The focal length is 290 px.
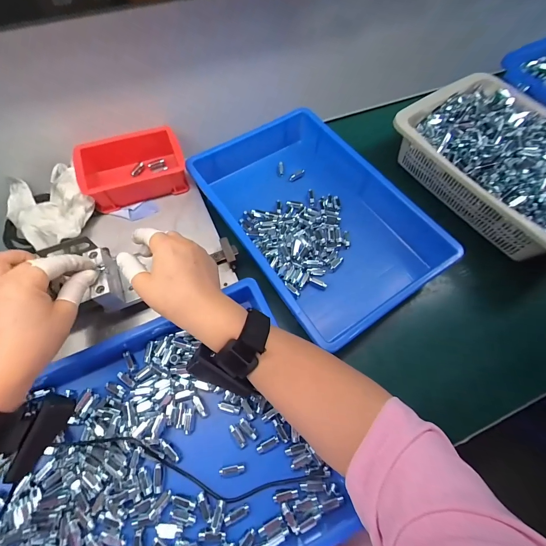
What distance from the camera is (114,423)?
1.085 ft

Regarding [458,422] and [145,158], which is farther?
[145,158]

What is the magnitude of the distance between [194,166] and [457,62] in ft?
2.03

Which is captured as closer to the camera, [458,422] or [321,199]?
[458,422]

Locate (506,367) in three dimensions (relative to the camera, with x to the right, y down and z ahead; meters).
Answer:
(0.190, 0.077, 0.233)

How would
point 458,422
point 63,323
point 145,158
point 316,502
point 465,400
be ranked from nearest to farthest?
point 63,323, point 316,502, point 465,400, point 458,422, point 145,158

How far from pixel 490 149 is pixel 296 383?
461 mm

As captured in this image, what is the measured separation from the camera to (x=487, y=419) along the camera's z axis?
0.33 metres

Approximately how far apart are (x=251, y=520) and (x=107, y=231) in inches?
16.60

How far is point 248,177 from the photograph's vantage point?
519mm

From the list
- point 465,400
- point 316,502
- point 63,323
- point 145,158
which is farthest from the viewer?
point 145,158

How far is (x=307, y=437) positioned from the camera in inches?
11.12

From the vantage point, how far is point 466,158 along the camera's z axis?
1.427 ft

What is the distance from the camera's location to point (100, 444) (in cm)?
32.2

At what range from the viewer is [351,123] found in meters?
0.67

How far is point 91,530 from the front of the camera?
0.970 ft

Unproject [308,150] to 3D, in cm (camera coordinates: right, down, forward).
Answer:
(6.7, -22.9, 53.8)

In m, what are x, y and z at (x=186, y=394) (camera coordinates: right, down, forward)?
(-0.108, 0.151, 0.356)

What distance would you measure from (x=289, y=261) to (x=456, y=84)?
0.45 meters

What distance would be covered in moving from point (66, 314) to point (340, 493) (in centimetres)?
33.5

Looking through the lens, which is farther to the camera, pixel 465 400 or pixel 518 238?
pixel 518 238

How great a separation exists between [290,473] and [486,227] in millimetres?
453

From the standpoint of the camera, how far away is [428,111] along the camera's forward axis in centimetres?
48.9
